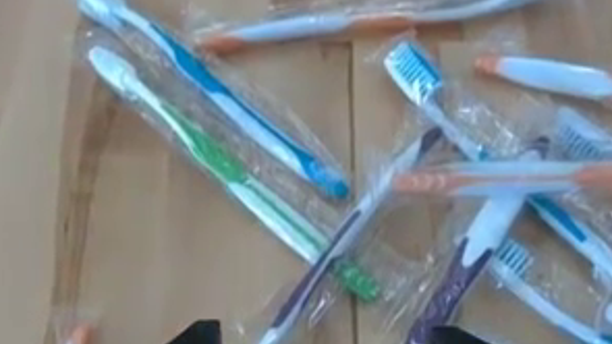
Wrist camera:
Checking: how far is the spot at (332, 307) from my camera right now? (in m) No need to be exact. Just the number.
0.28
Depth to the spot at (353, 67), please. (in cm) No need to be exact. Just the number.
34
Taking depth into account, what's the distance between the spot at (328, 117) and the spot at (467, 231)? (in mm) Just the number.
90
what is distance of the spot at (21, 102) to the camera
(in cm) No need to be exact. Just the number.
33
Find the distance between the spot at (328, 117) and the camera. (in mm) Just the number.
327
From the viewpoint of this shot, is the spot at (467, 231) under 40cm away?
Yes.
